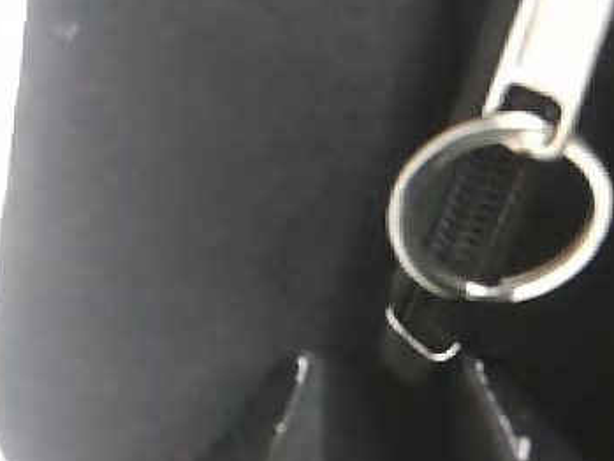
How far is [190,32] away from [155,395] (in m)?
0.06

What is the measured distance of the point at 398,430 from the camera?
0.12 m

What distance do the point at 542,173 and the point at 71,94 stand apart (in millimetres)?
64

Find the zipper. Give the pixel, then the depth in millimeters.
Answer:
[548, 60], 91 millimeters

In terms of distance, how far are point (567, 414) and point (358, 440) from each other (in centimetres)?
2.9

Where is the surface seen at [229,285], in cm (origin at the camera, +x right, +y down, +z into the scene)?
(-1.1, 0.8, 12.5)

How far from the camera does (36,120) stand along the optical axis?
0.12 metres

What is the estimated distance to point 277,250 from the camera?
12.2cm

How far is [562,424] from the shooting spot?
0.11 metres

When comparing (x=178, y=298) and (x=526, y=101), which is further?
(x=178, y=298)

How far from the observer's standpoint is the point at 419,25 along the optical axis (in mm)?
103

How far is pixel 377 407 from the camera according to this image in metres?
0.12

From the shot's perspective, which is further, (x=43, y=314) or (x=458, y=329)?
(x=43, y=314)

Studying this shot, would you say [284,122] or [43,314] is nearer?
[284,122]

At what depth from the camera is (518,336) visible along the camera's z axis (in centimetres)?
11.4

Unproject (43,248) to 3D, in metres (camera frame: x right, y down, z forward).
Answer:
(-0.039, 0.003, 0.132)

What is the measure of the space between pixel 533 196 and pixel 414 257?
0.02 meters

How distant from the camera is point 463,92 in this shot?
0.342 ft
